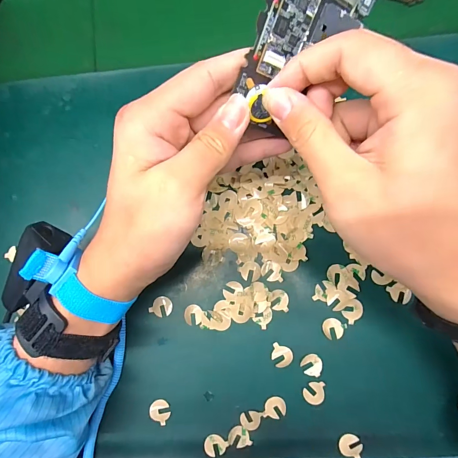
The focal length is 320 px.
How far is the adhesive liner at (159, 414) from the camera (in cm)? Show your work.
Endpoints: (161, 399), (161, 426)
Actual size ~ 2.3 cm
Size in the image = 426 - 399 = 27 px
Depth = focal length * actual size / size in the image = 320 * 2.3 / 27 = 27.3 cm
